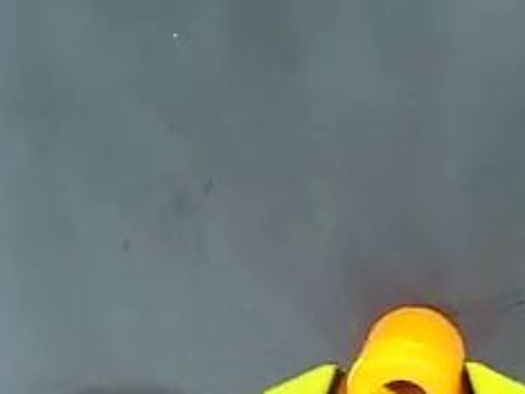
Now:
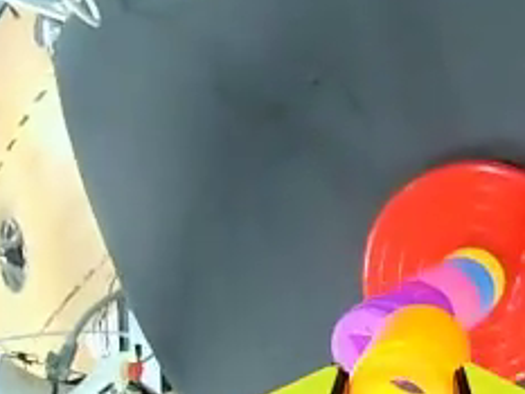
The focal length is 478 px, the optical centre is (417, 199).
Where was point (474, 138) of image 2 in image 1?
[112, 378]
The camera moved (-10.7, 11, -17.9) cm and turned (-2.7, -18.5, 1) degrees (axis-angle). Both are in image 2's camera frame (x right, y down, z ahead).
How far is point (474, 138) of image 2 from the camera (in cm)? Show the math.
Same point in image 1: (112, 378)
Lens distortion: too large to triangulate
Estimated depth ≈ 36.0 cm
